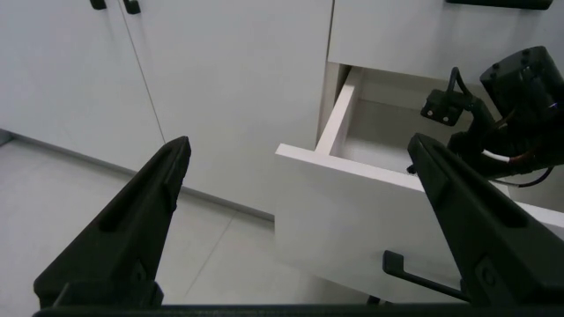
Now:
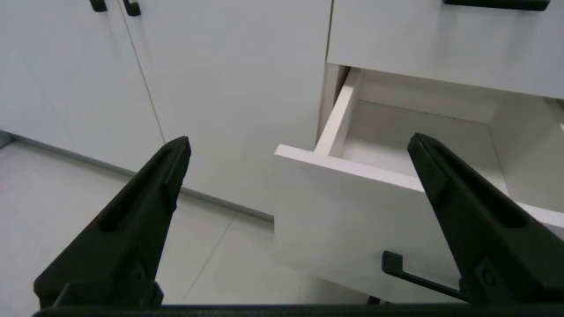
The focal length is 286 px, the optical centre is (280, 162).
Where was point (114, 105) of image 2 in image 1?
[113, 104]
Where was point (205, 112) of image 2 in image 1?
[205, 111]
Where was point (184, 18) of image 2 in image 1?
[184, 16]
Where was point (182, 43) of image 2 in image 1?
[182, 42]
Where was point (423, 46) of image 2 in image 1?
[424, 45]
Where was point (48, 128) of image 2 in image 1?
[48, 126]
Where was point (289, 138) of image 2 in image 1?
[289, 138]
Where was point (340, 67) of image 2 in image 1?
[341, 66]
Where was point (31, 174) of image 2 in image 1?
[30, 173]
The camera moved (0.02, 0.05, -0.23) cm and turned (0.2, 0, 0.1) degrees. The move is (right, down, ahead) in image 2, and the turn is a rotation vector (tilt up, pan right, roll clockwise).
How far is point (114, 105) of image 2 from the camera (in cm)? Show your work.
Same point in image 1: (113, 104)
Lens distortion: small
Without the rotation = (113, 104) rotated by (-0.2, 0, -0.1) degrees = (113, 105)
Parallax in x = 113 - 114 = -1 px, too small to triangulate
Depth by eye ≈ 67.3 cm
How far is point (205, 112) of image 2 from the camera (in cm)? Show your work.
Same point in image 1: (205, 111)
Lens distortion: small
Without the rotation = (205, 111) rotated by (-0.2, 0, -0.1) degrees = (205, 112)
Parallax in x = 205 - 205 = 0 px, too small to triangulate
Depth by eye ≈ 58.8 cm
